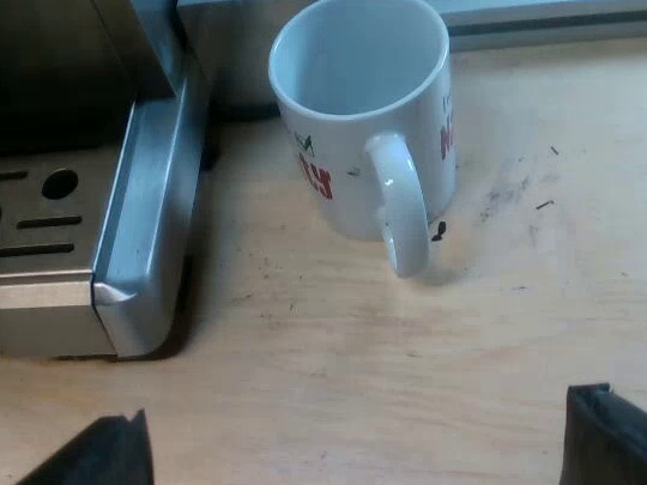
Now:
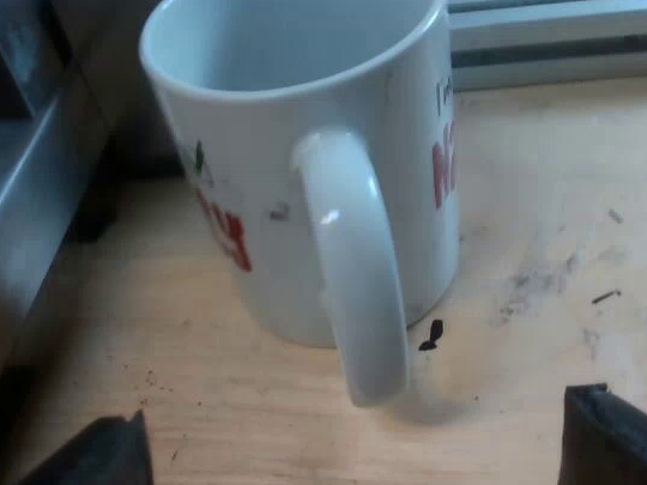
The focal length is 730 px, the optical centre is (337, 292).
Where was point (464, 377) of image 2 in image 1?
[458, 258]
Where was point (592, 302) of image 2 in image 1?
[536, 208]
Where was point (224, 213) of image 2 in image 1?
[318, 169]
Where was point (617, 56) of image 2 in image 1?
[565, 27]
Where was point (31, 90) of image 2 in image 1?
[173, 77]
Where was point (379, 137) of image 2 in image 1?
[412, 129]
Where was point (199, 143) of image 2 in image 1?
[309, 136]
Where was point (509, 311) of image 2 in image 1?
[486, 215]
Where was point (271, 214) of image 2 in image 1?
[348, 172]
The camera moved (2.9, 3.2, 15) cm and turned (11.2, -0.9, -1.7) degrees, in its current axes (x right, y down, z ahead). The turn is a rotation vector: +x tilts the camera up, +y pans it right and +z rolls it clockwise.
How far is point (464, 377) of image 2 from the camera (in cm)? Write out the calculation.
Match in image 1: (458, 258)
Lens distortion: small
Corrected for the turn = (458, 258) rotated by (-11.2, 0.9, 1.7) degrees = (470, 405)
Shift in y = 405 - 377 = 28 px
Pixels from centre = 405 - 292 = 113 px
Depth = (focal length * move down - pixels from centre * move ahead) / shift = (730 * 3.2 - 113 * 15) / 28 = (2336 - 1695) / 28 = 641 / 28 = 22.9 cm
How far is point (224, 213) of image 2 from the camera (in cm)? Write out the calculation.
Match in image 1: (318, 169)
Lens distortion: small
Corrected for the turn = (318, 169) rotated by (-11.2, 0.9, 1.7) degrees = (331, 313)
Shift in x = 331 - 224 = 107 px
Pixels from centre = 331 - 337 = -6 px
Depth = (focal length * move right - pixels from centre * move ahead) / shift = (730 * 2.9 - (-6) * 15) / 107 = (2117 - (-90)) / 107 = 2207 / 107 = 20.6 cm
